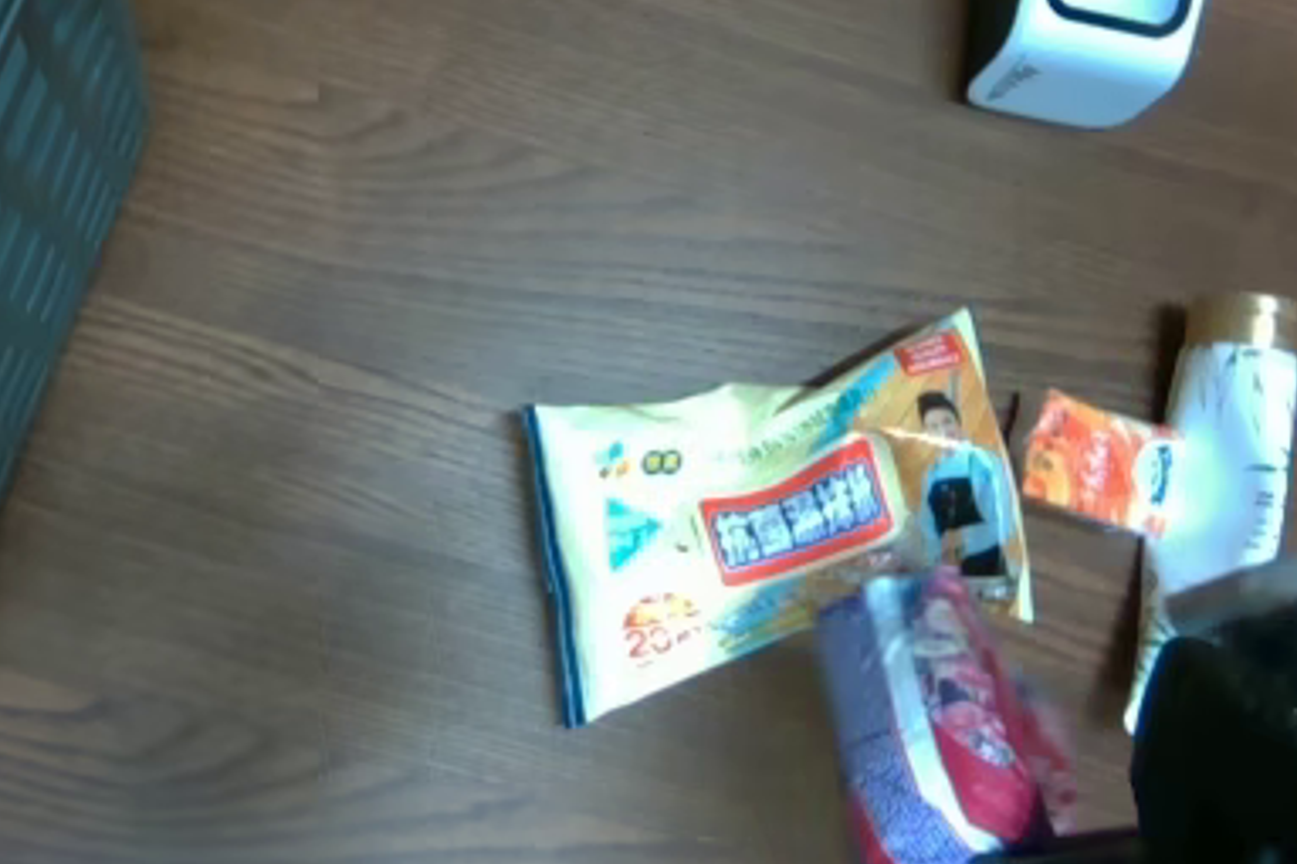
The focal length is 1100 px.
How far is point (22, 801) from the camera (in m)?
0.446
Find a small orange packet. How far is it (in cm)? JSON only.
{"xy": [1102, 459], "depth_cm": 51.3}
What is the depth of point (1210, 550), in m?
0.500
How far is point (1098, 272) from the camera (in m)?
0.559
